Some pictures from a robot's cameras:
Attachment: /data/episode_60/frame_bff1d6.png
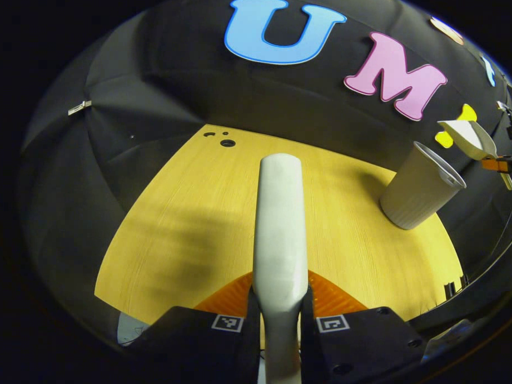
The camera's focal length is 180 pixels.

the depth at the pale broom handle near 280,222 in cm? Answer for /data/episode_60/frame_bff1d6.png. Seen from the camera, the pale broom handle near 280,222 lies at a depth of 12.1 centimeters.
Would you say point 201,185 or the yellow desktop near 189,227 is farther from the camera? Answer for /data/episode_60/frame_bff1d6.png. Of point 201,185 and the yellow desktop near 189,227, the one farther from the camera is point 201,185.
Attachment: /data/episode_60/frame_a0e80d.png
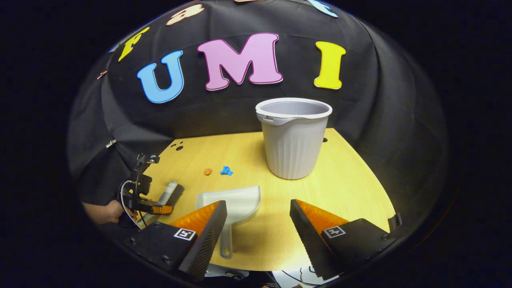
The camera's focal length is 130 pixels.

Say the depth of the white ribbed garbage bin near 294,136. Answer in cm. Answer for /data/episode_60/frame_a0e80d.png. The depth of the white ribbed garbage bin near 294,136 is 29.3 centimeters.
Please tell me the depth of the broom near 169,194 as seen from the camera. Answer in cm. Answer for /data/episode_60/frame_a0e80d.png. The camera sees the broom near 169,194 at a depth of 37.1 centimeters.
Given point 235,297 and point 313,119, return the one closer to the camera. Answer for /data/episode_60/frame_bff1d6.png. From the camera's viewpoint, the closer of point 235,297 and point 313,119 is point 235,297.
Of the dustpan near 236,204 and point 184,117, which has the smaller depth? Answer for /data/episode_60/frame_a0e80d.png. Between the dustpan near 236,204 and point 184,117, the one closer to the camera is the dustpan near 236,204.
